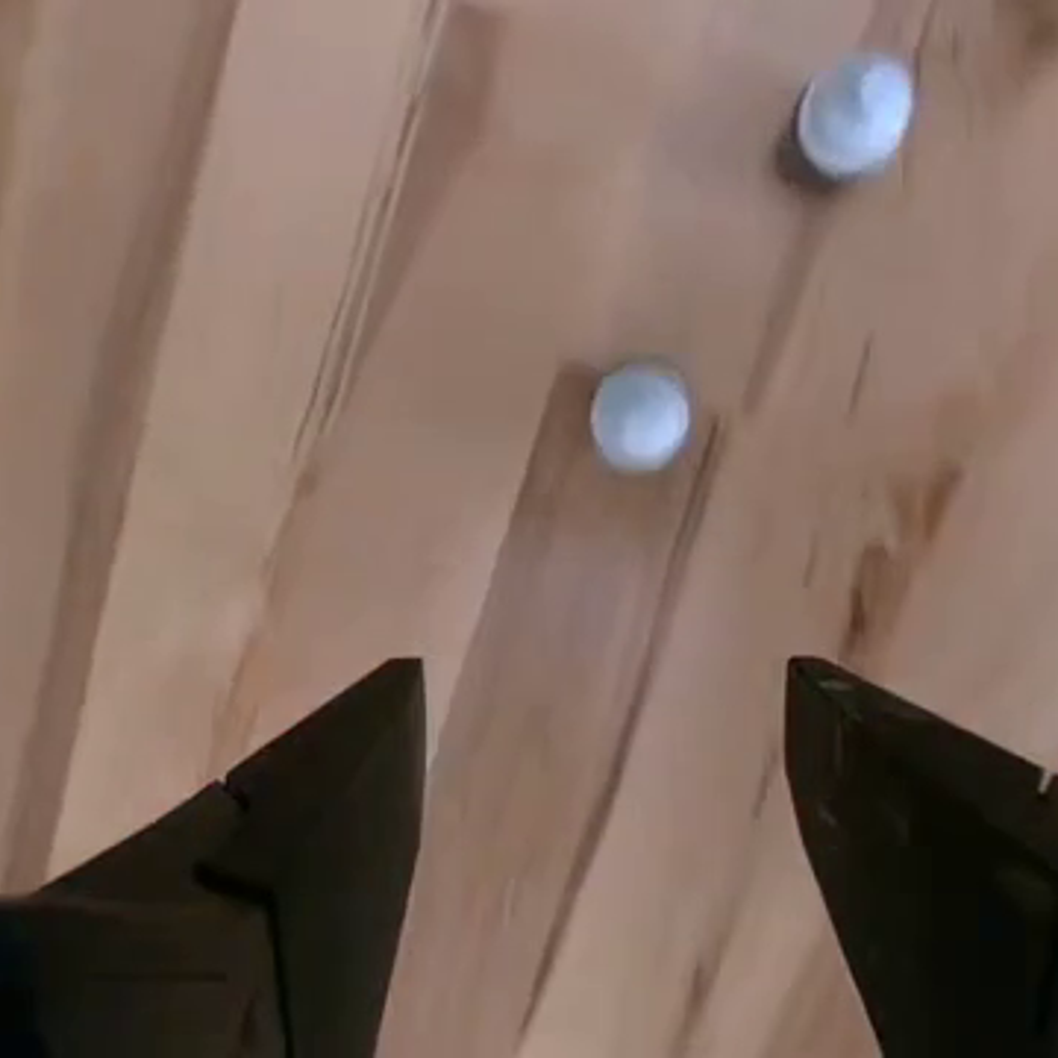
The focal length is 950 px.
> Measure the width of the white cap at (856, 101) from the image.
18 mm
